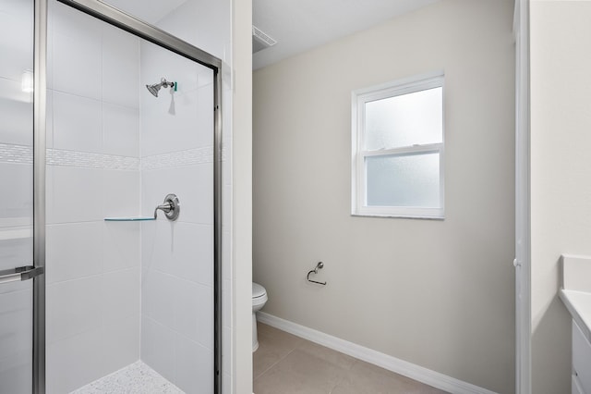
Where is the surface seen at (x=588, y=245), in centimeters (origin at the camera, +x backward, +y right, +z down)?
(-80, 89, 15)

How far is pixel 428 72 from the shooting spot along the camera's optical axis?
1765 millimetres

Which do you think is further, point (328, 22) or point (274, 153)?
point (274, 153)

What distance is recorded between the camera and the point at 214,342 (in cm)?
142

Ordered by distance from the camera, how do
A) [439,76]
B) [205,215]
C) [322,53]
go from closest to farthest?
[205,215] → [439,76] → [322,53]

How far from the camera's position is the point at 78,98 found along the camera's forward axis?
161 cm

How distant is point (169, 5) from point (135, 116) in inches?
29.6

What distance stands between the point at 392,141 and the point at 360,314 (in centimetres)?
135

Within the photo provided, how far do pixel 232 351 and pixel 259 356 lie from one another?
29.8 inches

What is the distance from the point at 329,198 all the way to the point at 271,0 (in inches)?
56.9

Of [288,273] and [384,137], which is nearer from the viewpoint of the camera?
[384,137]

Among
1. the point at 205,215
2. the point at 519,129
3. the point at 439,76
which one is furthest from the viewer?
the point at 439,76

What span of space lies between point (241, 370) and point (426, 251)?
134 cm

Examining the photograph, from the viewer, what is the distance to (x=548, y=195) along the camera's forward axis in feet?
2.78

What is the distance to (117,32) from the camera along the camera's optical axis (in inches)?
70.5

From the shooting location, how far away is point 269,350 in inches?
82.8

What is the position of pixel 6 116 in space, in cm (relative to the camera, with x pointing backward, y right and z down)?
(-119, -130, -36)

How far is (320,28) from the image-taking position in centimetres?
201

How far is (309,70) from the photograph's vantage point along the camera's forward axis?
2.31 metres

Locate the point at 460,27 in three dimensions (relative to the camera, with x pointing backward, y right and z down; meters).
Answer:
(-1.64, 1.02, -1.05)

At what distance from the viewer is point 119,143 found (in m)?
1.80

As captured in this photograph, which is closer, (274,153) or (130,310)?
(130,310)

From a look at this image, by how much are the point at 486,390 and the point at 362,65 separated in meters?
2.27
